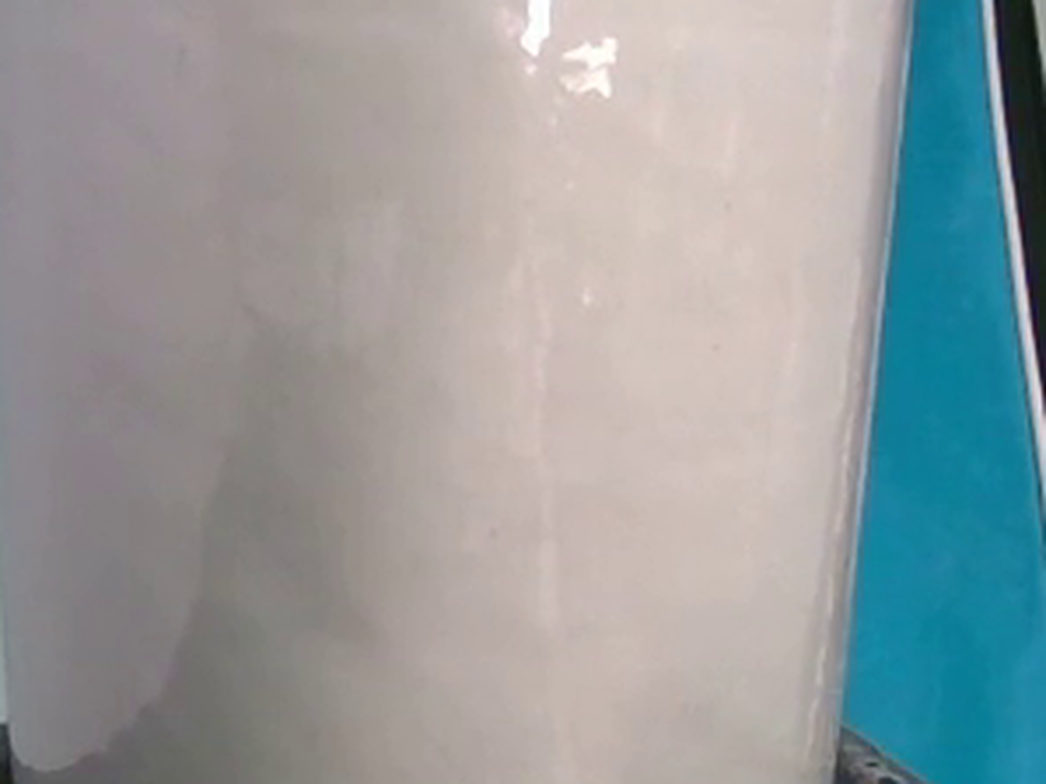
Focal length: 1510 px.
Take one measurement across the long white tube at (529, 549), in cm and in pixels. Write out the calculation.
Physical size ~ 5.5 cm
Edge pixels: (1, 549), (848, 549)
Size in pixels = 848 - 1 = 847 px
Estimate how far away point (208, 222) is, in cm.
8.2
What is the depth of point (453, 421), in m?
0.08
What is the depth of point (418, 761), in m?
0.09
